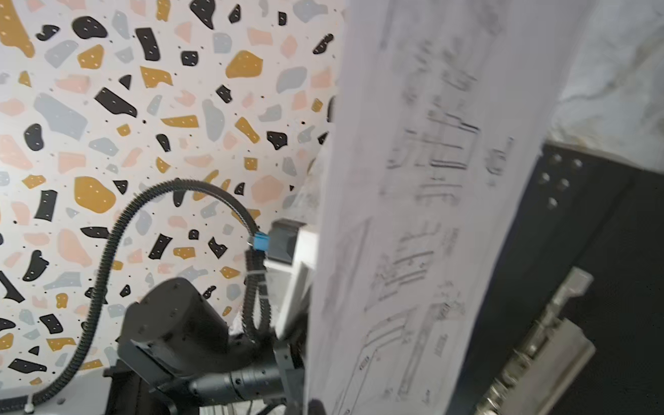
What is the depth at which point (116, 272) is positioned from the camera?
596 mm

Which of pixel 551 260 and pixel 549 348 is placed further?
pixel 551 260

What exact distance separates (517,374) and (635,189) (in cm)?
13.5

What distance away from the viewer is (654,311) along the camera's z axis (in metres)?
0.205

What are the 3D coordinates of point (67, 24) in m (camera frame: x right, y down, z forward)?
(-0.369, -0.239, 0.457)

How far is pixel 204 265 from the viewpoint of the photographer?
0.659 m

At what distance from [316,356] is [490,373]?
215 millimetres

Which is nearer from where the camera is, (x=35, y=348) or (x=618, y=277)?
(x=618, y=277)

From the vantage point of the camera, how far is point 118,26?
48.0cm

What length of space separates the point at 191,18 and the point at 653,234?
1.882 ft

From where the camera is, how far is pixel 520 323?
0.254 metres

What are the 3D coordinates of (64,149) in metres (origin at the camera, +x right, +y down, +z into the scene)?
(-0.420, -0.085, 0.504)

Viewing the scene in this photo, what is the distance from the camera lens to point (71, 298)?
0.580 meters

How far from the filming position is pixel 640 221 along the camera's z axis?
0.738 ft

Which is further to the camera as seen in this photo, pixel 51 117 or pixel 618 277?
pixel 51 117

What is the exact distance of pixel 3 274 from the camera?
524mm

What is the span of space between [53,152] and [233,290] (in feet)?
1.279

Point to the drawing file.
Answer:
(431, 188)
